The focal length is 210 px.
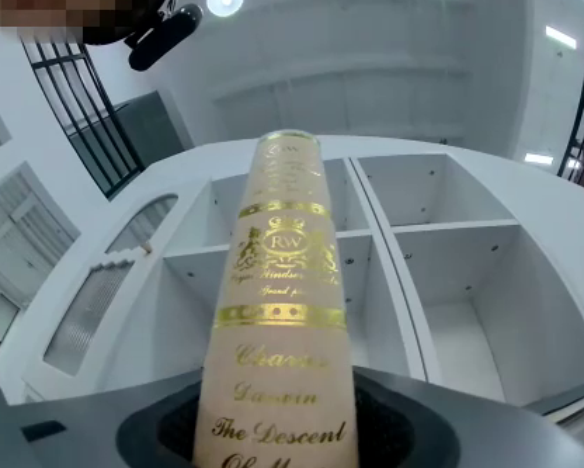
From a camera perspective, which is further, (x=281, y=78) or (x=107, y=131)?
(x=281, y=78)

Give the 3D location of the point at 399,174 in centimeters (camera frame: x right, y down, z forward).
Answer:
(30.1, -17.2, 56.2)

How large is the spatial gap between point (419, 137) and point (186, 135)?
4.275 m

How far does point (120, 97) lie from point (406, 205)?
12.483ft

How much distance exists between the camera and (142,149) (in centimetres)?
327.6

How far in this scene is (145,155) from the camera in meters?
3.347

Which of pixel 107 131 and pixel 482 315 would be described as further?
pixel 107 131

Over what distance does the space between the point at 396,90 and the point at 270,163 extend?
437.5cm

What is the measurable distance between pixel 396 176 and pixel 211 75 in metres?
4.201

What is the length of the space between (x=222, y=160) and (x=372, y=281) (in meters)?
1.699

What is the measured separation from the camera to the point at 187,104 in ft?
10.552

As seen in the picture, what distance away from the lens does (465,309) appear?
16.02 inches

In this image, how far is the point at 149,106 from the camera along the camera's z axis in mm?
3067

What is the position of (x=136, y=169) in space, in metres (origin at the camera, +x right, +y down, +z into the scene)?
(-1.984, -0.885, 2.358)

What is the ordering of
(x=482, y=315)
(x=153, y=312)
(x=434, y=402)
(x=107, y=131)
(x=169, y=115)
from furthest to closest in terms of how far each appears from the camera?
1. (x=169, y=115)
2. (x=107, y=131)
3. (x=482, y=315)
4. (x=153, y=312)
5. (x=434, y=402)

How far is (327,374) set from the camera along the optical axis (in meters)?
0.063

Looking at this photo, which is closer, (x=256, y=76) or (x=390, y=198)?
(x=390, y=198)

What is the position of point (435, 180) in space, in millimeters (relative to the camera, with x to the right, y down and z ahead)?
(421, -166, 557)

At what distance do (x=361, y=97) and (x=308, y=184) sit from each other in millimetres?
4239

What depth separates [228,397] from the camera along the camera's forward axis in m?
0.054

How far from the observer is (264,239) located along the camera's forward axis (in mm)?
92

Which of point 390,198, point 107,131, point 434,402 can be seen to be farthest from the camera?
point 107,131

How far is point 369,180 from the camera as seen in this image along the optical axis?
578 mm
